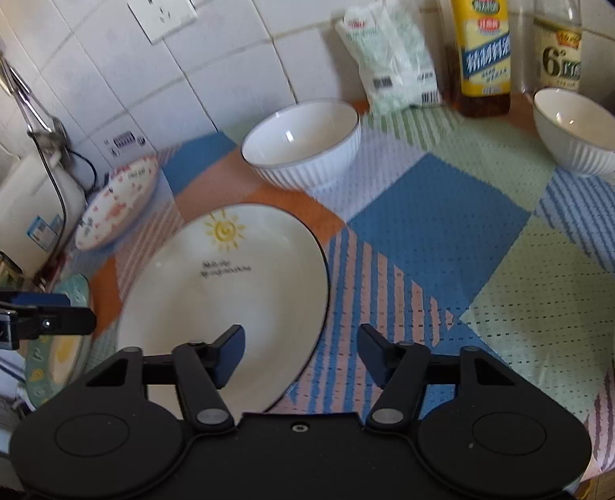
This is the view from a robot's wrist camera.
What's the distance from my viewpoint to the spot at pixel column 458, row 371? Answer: Approximately 76 millimeters
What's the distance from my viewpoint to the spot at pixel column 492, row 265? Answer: Approximately 192 millimeters
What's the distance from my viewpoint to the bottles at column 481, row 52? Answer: Approximately 229 millimeters
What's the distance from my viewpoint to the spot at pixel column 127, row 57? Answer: Approximately 341 millimeters
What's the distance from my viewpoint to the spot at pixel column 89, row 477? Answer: Approximately 29 millimeters
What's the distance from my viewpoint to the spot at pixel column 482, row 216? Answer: Approximately 219 millimeters
